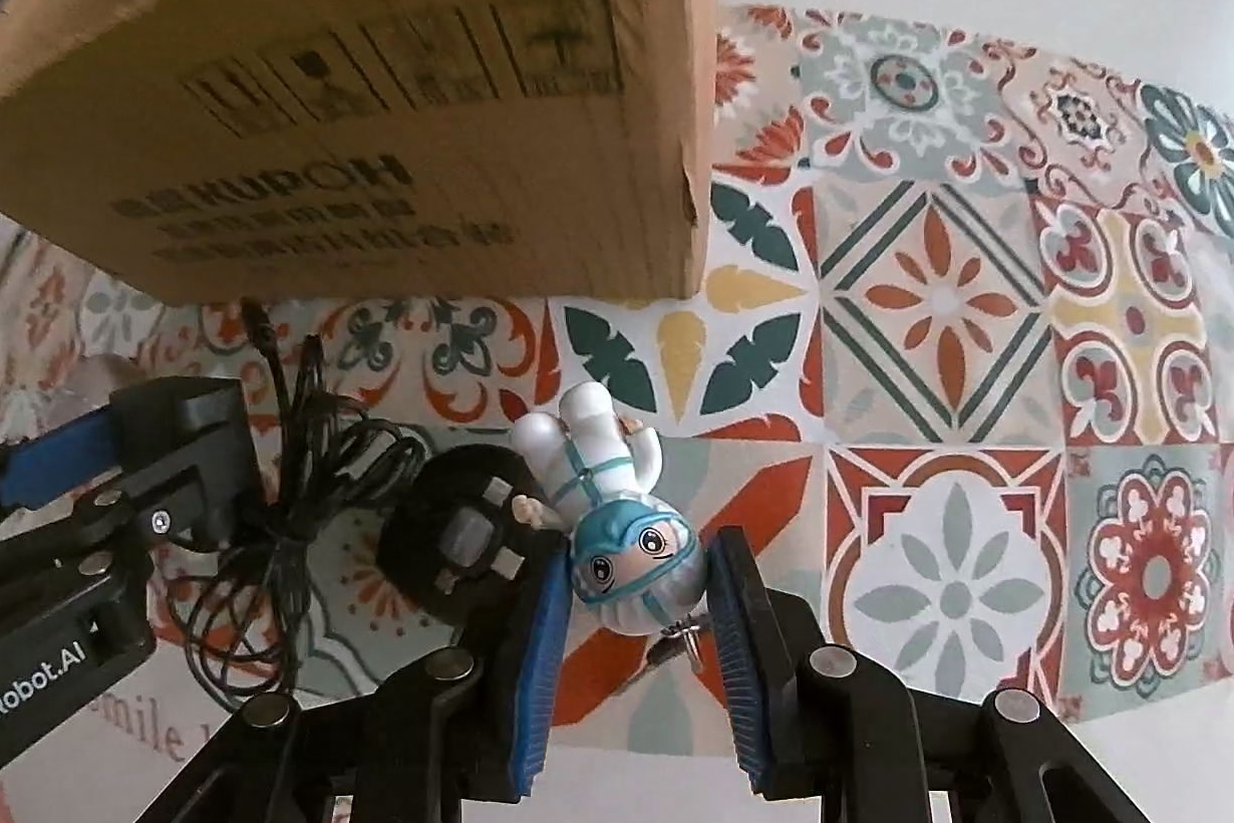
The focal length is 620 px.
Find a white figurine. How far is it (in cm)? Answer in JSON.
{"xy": [635, 550], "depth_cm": 10.8}
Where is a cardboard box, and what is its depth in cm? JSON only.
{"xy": [384, 25], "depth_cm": 7.9}
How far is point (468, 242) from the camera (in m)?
0.16
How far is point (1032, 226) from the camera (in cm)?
19.6
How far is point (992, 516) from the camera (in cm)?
17.3
